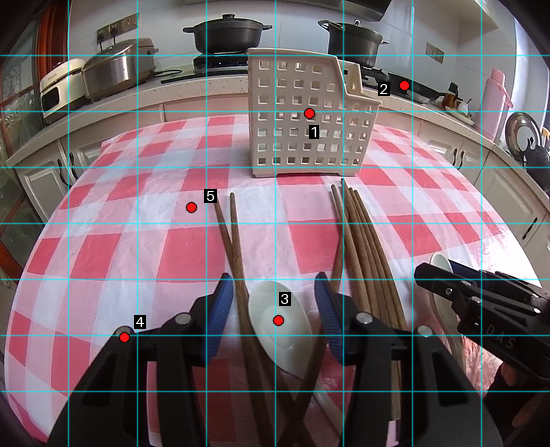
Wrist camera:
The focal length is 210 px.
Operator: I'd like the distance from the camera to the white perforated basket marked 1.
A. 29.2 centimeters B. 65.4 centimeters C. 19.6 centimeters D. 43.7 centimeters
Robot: C
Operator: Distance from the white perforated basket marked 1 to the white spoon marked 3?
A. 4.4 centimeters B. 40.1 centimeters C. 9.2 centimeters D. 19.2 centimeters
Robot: D
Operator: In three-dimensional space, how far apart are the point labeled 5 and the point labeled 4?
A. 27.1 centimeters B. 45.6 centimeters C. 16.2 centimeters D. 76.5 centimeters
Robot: C
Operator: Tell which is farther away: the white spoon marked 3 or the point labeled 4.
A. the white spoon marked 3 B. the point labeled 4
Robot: A
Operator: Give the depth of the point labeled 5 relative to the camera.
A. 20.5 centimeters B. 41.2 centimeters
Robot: A
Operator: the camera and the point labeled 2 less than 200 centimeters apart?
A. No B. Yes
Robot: B
